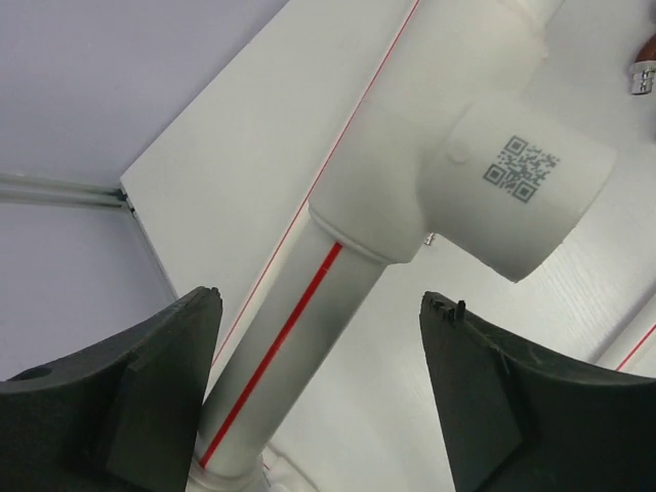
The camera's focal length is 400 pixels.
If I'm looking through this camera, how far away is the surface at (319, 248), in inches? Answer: 4.2in
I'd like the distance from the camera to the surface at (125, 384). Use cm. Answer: 7.7cm
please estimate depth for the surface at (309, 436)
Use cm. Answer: 55.0cm
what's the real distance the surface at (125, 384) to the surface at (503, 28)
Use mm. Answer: 107mm
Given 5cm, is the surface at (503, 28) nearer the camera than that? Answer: no
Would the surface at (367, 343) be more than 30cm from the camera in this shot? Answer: yes
